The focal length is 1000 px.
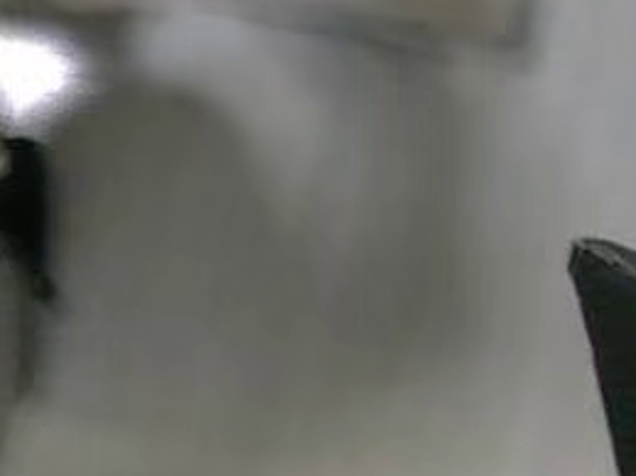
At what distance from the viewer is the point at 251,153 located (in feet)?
2.090

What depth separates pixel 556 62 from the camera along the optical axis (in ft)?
2.178

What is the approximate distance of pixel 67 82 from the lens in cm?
60.1

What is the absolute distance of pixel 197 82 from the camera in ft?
2.027

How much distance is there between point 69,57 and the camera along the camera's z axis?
59.9 centimetres

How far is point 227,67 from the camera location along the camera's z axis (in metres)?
0.620

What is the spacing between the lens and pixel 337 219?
2.170ft

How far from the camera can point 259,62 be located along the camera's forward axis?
624mm
